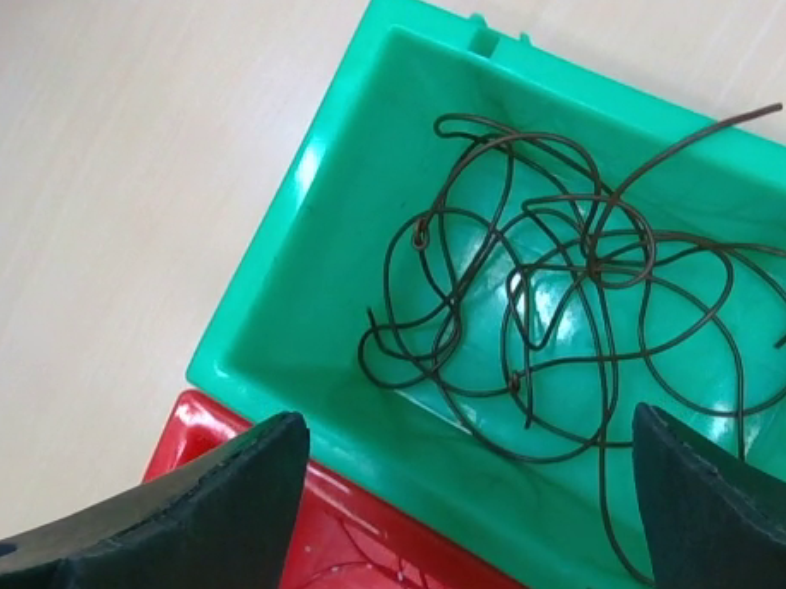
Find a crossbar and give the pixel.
I can't find the crossbar in this picture.
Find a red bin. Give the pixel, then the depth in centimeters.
197,435, 18.4 centimetres
